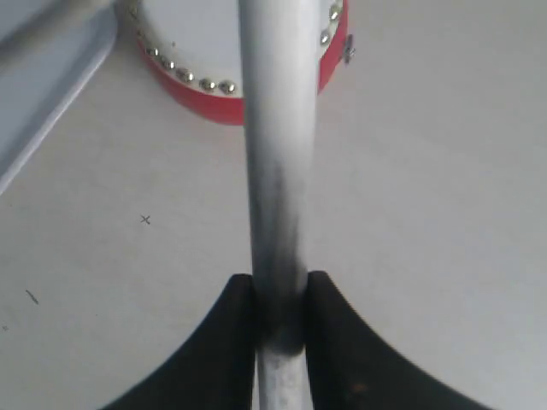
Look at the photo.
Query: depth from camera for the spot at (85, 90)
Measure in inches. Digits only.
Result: 13.0
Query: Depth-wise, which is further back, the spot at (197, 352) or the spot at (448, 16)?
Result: spot at (448, 16)
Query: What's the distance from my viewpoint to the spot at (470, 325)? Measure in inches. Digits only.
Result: 12.3
